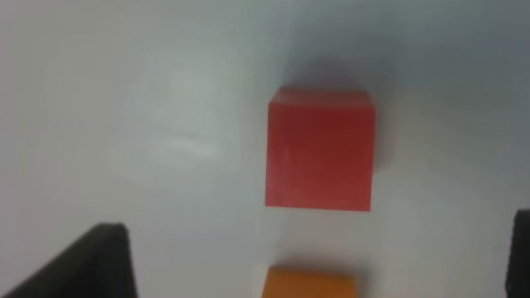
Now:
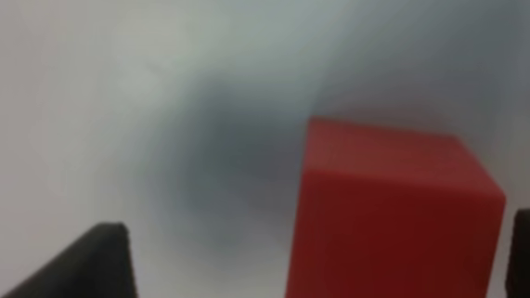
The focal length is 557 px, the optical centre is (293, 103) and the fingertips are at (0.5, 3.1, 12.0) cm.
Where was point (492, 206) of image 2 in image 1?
[371, 115]
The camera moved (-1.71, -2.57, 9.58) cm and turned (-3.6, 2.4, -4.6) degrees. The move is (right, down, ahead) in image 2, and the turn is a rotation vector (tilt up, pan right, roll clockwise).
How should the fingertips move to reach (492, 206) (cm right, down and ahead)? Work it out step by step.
In image 1: (371, 115)
Lens distortion: small
With the camera's turn undone = (371, 115) rotated by (3.6, -2.4, 4.6) degrees = (348, 85)
Parallax in x = 348 - 492 = -144 px
Pixels from centre = 348 - 293 = 55 px
Depth = (focal length · move right - pixels from centre · move ahead) / parallax = (557 · (-1.71) - 55 · 9.58) / (-144) = (-952.47 - 526.9) / (-144) = -1479.37 / (-144) = 10.3 cm
Right of the camera = (x - centre x) · depth / focal length = (492 - 293) · 10.3 / 557 = 3.7 cm
Down from the camera = (y - centre y) · depth / focal length = (206 - 103) · 10.3 / 557 = 1.9 cm
Offset = (right, down, depth) - fingertips = (3.7, 1.9, 10.3) - (0.5, 3.1, 12.0) = (3.2, -1.2, -1.7) cm
Between the fingers? maybe
